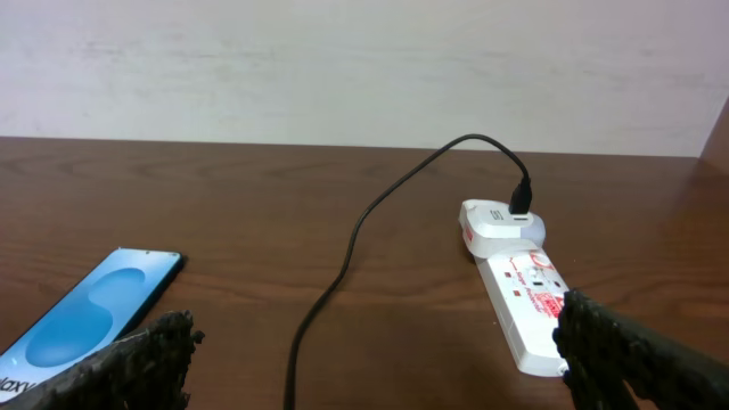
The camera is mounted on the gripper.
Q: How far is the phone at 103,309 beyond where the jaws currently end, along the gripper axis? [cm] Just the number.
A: 16.3
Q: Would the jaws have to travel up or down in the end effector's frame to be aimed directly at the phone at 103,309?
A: down
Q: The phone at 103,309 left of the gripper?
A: yep
